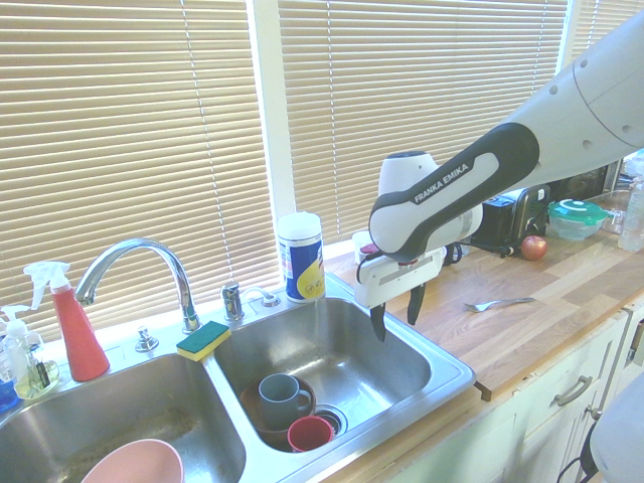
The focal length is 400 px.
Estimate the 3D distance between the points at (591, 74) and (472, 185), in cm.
14.5
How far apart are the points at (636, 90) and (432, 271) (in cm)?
46.8
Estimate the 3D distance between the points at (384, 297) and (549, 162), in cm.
37.4
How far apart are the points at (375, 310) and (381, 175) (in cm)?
24.7
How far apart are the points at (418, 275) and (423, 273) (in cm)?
1.4
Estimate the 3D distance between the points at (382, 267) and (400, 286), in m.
0.07
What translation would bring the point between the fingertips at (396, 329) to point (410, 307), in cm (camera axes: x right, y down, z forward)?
2.9, -4.2, 1.1
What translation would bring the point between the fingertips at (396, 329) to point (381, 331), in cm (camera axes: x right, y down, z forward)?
-3.7, -0.6, -4.4
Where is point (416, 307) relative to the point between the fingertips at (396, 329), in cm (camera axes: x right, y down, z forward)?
3.7, -4.5, -0.4
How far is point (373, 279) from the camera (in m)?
0.68
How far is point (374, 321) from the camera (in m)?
0.75
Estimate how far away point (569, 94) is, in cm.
38.4
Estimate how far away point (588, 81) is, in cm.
36.9
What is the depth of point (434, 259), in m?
0.76
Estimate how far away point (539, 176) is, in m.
0.42
